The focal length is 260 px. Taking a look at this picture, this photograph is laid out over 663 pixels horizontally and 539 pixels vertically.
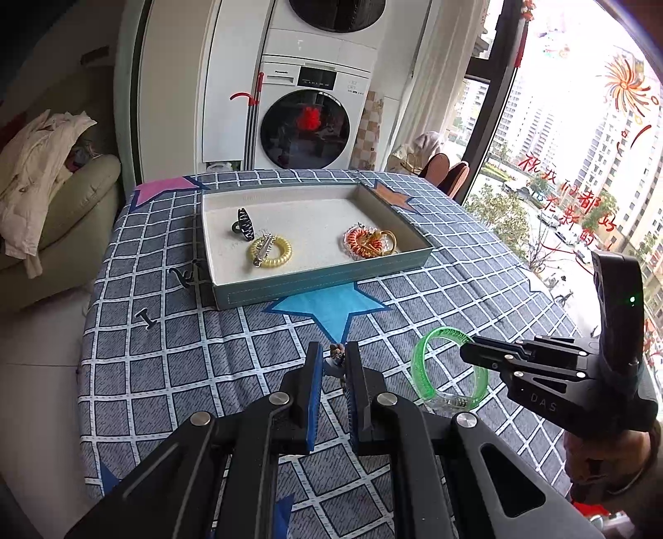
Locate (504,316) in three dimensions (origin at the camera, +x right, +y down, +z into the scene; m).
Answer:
(0.259, 0.049, 0.325)

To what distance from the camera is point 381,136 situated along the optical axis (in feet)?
4.791

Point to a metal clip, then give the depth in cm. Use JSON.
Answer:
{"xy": [264, 249], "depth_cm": 29.6}

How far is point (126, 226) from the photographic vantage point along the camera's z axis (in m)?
0.299

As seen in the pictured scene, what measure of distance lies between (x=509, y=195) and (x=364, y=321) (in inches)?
51.44

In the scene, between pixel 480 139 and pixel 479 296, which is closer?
pixel 479 296

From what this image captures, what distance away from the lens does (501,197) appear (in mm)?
1123

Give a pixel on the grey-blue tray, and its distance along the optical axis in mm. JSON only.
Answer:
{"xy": [314, 285], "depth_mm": 280}

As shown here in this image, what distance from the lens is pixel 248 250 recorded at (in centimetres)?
30.7

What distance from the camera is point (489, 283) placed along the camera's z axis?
0.379 meters

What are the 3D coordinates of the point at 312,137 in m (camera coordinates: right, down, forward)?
(-0.118, -0.797, 1.227)

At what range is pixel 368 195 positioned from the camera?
450 mm

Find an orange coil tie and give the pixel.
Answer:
(365, 243)

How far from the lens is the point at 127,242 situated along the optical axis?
277mm

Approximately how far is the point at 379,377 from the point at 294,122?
1.377 m

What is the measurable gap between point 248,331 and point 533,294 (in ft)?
1.667

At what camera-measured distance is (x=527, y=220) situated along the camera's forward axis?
3.350 ft

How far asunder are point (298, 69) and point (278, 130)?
359 millimetres

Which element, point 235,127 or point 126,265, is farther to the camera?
point 235,127

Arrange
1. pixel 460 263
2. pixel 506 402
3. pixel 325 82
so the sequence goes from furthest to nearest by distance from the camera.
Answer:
1. pixel 325 82
2. pixel 460 263
3. pixel 506 402

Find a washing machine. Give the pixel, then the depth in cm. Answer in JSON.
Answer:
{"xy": [314, 120], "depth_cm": 115.9}
